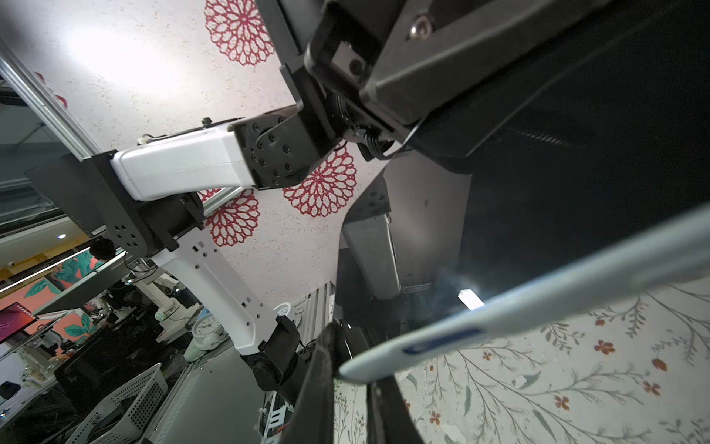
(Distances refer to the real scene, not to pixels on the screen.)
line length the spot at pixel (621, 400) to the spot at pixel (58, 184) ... 118.6 cm
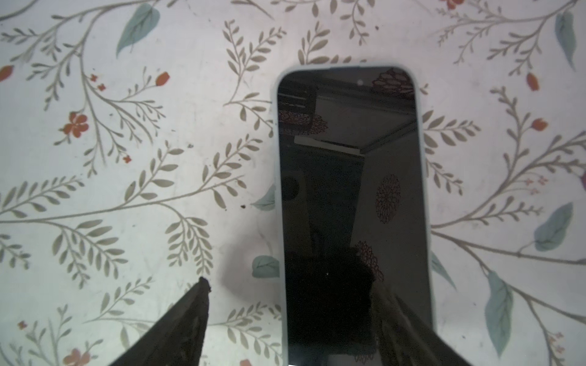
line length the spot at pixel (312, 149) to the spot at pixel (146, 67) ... 10.5 cm
